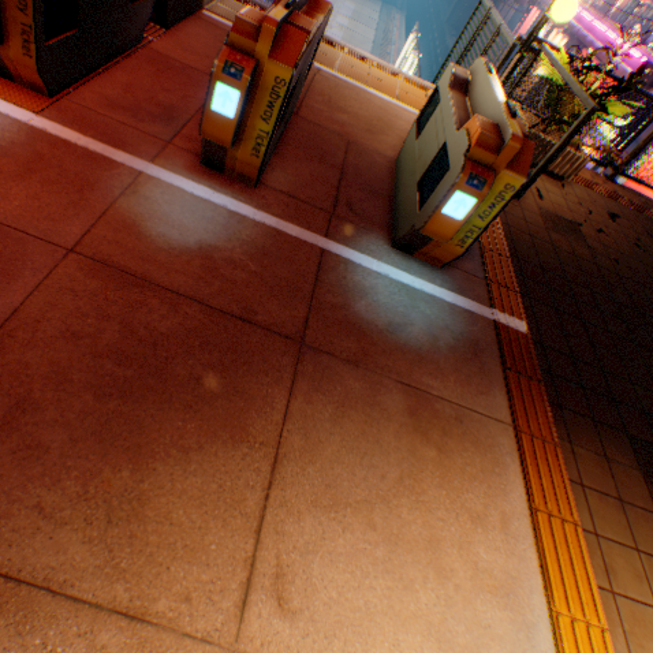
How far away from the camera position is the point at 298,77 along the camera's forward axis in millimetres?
3119

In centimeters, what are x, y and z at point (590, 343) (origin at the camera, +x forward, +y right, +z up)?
(412, 232, -13)

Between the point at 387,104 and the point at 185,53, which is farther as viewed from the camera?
the point at 387,104

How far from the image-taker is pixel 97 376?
208cm

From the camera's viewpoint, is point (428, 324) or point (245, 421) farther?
point (428, 324)

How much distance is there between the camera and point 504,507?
2.64 metres

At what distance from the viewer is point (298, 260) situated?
10.5 ft

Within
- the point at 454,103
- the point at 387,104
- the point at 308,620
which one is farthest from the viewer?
the point at 387,104

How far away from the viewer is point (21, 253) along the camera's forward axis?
7.50 ft

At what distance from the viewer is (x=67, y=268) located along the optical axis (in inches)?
92.6

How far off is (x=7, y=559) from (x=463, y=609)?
195cm

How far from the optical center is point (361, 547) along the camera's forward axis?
2155 millimetres

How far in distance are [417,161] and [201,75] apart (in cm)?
246

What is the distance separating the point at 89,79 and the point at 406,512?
4.13 meters

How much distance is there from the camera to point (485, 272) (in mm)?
4144

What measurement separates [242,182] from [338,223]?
873mm

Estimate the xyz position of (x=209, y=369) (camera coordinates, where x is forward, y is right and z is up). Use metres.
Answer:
(2.36, -0.65, -0.23)

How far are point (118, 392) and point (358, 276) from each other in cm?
194

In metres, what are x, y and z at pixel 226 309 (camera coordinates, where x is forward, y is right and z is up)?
(2.65, -0.63, 0.11)

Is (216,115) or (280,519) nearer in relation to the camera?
(280,519)

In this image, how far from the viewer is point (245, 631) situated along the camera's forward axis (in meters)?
1.76

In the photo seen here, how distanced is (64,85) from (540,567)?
15.1 feet

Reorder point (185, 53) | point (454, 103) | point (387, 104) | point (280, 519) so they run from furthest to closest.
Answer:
point (387, 104)
point (185, 53)
point (454, 103)
point (280, 519)
